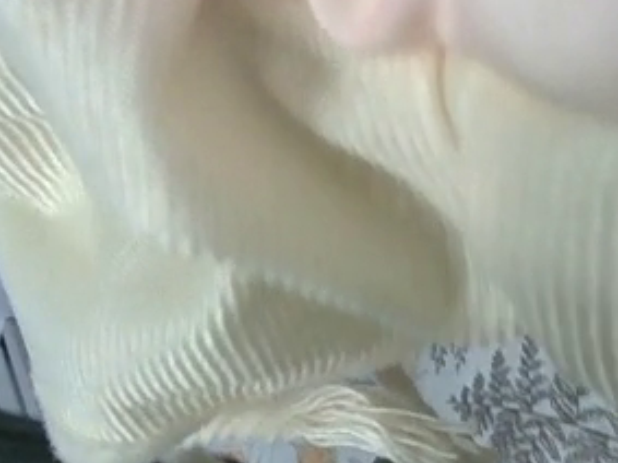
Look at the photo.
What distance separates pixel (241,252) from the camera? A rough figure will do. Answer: 8 cm
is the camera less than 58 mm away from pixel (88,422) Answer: No
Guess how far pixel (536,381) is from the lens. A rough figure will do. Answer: 22 cm
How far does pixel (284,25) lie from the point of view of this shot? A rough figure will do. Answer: 7 cm
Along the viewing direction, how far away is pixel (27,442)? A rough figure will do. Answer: 16 cm
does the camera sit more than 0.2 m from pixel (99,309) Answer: No
